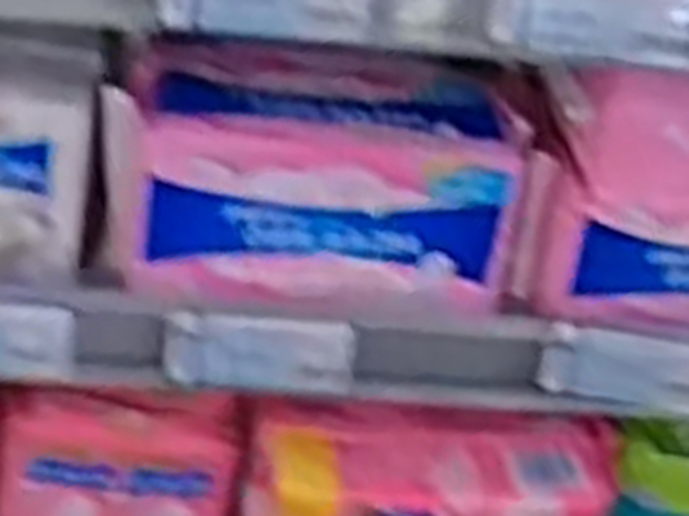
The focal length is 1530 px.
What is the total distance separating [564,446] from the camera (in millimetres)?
886

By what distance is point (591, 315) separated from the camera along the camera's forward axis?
0.81 metres

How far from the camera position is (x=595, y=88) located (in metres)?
0.75

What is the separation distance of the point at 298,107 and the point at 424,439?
0.22m

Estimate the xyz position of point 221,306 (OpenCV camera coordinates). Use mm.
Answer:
(-62, 24, 772)

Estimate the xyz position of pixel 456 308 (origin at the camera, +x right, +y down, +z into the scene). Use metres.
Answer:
(0.056, 0.025, 0.789)

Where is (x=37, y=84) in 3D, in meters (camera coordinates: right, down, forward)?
(-0.154, -0.086, 0.750)

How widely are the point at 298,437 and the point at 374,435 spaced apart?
5.6cm

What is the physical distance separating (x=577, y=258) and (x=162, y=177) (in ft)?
0.72

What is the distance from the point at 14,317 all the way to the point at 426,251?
208 millimetres

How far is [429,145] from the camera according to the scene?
744mm

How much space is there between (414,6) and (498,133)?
11.4 centimetres

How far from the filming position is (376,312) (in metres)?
0.79

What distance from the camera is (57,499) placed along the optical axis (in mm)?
859

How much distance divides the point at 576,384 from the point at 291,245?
168mm

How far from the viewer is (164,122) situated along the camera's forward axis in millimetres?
727

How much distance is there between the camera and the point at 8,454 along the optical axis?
85.6 cm

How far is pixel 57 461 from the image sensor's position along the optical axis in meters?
0.85
